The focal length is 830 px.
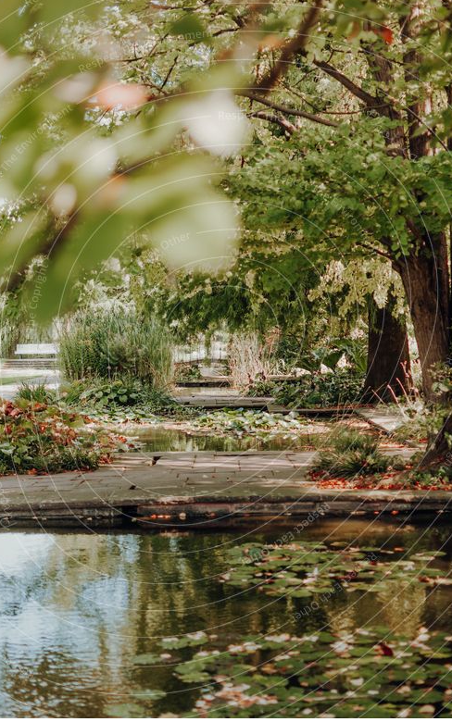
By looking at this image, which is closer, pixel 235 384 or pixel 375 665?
pixel 375 665

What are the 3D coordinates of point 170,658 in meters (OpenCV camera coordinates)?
(-0.28, 1.51, 4.18)

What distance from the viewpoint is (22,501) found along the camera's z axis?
7.50 meters

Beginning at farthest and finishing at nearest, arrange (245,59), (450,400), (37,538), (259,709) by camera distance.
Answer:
(450,400) > (37,538) > (259,709) > (245,59)

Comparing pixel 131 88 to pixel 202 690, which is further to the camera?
pixel 202 690

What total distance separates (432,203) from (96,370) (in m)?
11.9

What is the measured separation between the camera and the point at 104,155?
1067 mm

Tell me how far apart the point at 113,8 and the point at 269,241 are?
9040 millimetres

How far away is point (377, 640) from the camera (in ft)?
14.3

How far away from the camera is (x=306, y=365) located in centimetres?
1878

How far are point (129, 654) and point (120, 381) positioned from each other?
43.5ft

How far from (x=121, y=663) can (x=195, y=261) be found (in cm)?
349

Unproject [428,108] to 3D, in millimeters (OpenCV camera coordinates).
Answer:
(2192, -2734, 9033)

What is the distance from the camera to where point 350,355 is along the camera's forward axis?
740 inches

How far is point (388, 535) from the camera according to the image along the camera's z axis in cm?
674

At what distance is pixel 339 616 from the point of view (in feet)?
15.7

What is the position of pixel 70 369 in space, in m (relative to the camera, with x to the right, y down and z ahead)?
(-3.42, 0.19, 18.24)

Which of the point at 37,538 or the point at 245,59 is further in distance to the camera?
the point at 37,538

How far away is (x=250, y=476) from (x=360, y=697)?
16.3ft

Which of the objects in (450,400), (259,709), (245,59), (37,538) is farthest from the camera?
(450,400)

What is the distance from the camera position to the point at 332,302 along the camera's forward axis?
17235 millimetres

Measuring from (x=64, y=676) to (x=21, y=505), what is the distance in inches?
143

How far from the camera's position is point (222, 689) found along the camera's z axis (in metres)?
3.78
